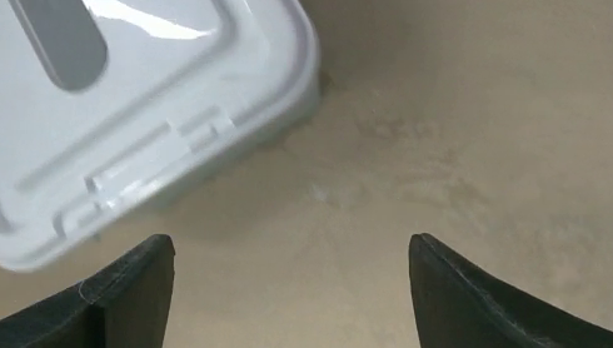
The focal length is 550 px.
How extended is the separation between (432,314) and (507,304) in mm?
32

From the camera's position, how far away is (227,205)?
41.7 centimetres

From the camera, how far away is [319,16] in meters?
0.405

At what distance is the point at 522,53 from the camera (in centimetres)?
37.1

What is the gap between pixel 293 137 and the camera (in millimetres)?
406

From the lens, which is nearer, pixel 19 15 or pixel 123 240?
pixel 19 15

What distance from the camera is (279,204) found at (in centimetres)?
40.7

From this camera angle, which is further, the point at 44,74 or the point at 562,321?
the point at 44,74

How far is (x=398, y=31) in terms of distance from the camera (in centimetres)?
39.1

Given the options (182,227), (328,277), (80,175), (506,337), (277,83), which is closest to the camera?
(506,337)

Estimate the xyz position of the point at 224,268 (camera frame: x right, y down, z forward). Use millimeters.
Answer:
(-63, 73, 415)

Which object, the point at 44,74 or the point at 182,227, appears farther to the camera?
the point at 182,227

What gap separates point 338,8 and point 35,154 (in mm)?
234

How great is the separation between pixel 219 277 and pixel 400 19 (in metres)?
0.234

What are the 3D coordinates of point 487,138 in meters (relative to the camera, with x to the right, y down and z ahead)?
(0.123, -0.024, 0.374)

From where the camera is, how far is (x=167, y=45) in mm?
260

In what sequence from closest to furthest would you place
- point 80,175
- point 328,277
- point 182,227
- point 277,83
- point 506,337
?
point 506,337 → point 277,83 → point 80,175 → point 328,277 → point 182,227

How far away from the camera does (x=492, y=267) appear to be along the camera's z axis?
0.370 m

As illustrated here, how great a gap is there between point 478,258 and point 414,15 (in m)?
0.176

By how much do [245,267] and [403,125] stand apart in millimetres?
157

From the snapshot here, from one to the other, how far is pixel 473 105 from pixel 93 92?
246 mm

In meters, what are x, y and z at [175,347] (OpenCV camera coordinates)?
(-0.104, 0.137, 0.423)

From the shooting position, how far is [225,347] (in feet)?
1.356
